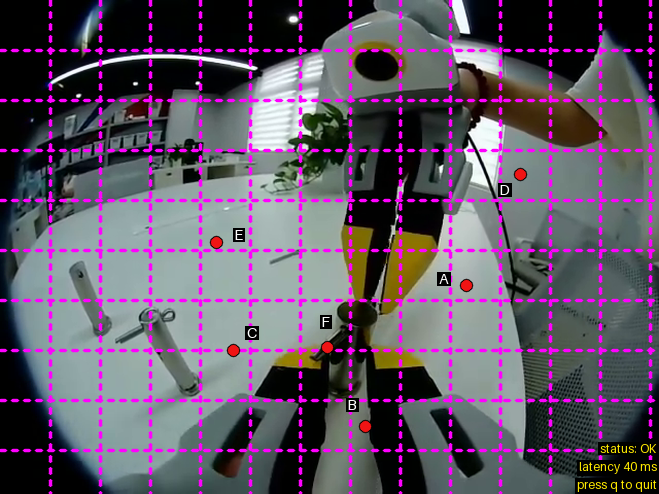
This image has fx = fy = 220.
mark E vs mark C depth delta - 0.155 metres
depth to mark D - 1.533 metres
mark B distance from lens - 0.096 metres
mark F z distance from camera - 0.090 metres
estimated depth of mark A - 0.269 metres
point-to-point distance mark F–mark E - 0.275 metres
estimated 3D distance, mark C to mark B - 0.104 metres
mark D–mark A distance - 2.176 metres
